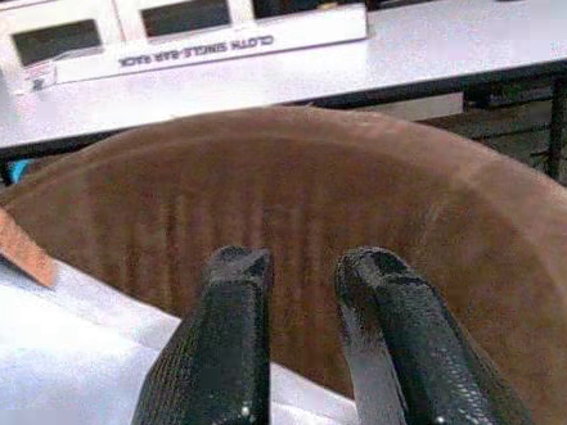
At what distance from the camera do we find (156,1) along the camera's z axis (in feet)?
4.27

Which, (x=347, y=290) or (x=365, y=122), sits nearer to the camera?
(x=347, y=290)

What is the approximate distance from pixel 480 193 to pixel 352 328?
0.44 metres

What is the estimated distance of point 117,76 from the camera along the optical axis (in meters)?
1.08

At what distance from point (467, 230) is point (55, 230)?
47.8cm

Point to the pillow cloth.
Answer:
(5, 406)

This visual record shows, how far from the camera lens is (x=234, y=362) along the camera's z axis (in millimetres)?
63

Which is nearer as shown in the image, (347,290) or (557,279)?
(347,290)

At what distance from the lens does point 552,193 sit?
0.48m

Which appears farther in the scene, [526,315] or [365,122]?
[365,122]

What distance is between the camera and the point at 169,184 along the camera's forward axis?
2.100 ft

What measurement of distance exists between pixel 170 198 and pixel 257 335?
1.925ft

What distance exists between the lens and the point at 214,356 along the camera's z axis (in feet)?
0.21

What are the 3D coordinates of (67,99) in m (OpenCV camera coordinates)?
(-0.408, -0.213, 0.969)

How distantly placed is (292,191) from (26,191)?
13.79 inches

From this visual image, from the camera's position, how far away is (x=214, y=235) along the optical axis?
619 millimetres

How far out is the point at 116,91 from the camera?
0.96 meters

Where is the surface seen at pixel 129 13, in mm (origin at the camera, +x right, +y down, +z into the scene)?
(-392, -504, 1310)
